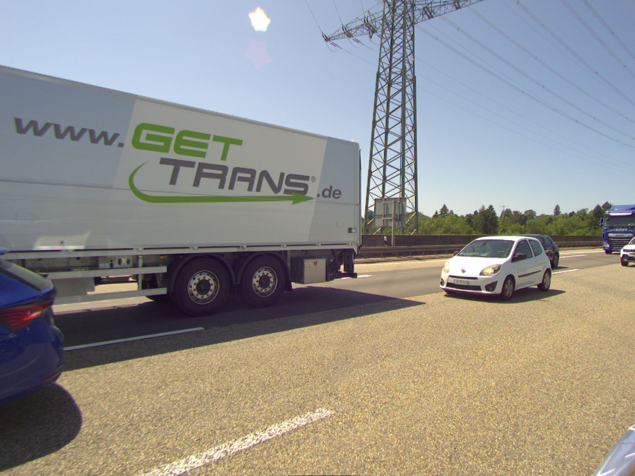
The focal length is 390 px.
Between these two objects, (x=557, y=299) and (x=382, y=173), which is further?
(x=382, y=173)

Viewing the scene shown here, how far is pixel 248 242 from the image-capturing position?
769 cm

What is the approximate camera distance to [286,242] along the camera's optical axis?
8244 mm

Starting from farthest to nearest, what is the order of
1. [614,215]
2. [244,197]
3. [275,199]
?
[614,215]
[275,199]
[244,197]

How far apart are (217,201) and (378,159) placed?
2144 inches

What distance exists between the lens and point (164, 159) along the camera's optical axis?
6648 mm

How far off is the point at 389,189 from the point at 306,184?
57695 mm

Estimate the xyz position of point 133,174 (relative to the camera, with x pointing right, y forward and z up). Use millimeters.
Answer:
(-2924, 6330, 977)

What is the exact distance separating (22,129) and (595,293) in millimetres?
12347

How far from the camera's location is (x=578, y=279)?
1324 cm

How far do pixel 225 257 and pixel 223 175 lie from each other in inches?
66.3

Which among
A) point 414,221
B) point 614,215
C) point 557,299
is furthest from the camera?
point 414,221

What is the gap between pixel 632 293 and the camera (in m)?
9.91

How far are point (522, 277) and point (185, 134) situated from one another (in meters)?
8.10

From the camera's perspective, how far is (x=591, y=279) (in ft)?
42.5

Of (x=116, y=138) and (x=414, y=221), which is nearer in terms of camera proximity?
(x=116, y=138)

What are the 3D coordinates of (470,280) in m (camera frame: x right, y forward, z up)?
(3.57, 9.14, -0.95)

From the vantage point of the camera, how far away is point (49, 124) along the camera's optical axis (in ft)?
18.5

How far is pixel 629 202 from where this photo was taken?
103 feet

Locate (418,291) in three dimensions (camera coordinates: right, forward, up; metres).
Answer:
(2.63, 10.23, -1.35)

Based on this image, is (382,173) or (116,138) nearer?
(116,138)

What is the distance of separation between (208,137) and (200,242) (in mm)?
1843

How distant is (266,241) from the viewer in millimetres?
7929
